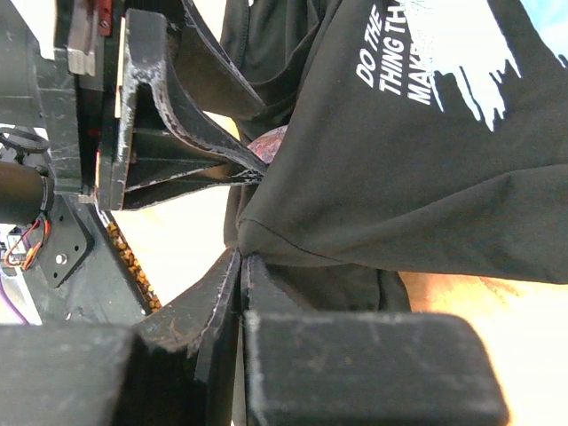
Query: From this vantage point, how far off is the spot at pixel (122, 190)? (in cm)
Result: 15.5cm
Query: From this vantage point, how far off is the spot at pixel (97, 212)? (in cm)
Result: 36.9cm
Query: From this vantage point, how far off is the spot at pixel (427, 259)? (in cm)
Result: 18.9cm
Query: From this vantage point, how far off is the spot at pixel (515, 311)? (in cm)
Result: 21.4cm
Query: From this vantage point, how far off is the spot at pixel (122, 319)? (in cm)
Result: 33.1cm
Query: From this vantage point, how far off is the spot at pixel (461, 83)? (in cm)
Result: 21.7cm
